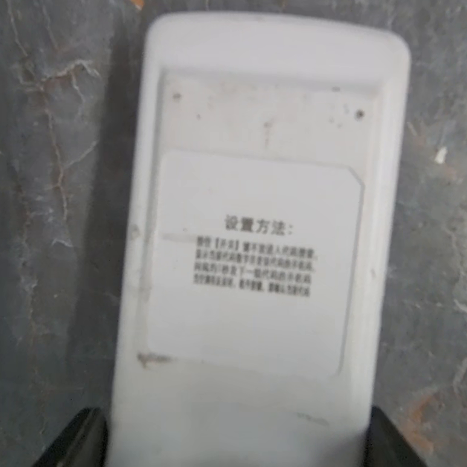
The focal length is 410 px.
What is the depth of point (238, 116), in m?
0.082
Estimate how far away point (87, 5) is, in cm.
10.8
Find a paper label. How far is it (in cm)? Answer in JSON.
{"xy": [254, 260], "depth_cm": 8.2}
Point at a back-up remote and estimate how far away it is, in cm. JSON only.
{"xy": [266, 58], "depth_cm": 8.1}
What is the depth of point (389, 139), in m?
0.081
